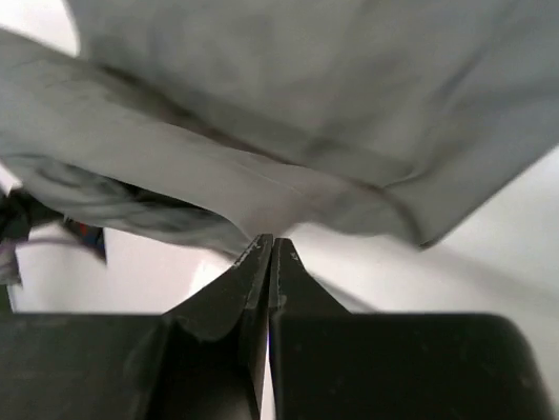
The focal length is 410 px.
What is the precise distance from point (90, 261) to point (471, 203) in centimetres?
54.6

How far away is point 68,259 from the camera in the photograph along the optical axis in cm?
66.7

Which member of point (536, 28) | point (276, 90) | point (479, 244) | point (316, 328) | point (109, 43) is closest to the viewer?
point (316, 328)

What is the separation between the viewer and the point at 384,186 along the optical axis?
11.17 inches

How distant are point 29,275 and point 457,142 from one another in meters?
0.841

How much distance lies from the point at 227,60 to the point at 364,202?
0.162m

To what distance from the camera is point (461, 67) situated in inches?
8.90

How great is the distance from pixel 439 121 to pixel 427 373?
24.0 cm

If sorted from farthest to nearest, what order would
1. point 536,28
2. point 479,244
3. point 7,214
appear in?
1. point 7,214
2. point 479,244
3. point 536,28

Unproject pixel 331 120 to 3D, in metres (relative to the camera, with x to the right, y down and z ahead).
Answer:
(0.038, -0.064, 0.294)

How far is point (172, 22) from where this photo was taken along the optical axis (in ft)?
1.159

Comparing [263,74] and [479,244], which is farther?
[263,74]

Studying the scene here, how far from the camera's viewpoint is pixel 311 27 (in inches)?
10.96

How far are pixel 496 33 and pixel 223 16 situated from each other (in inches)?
8.03

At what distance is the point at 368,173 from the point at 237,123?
0.402 feet

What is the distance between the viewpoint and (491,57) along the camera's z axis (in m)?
0.214

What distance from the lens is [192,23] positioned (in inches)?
13.47

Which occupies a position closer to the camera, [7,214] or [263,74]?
[263,74]

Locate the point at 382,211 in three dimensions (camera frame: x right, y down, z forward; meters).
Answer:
(0.071, 0.001, 0.279)

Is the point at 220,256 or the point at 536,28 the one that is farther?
the point at 220,256

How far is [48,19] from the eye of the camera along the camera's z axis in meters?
0.487

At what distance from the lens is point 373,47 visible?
25.4cm

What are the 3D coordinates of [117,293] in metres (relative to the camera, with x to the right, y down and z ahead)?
(-0.228, 0.117, 0.586)
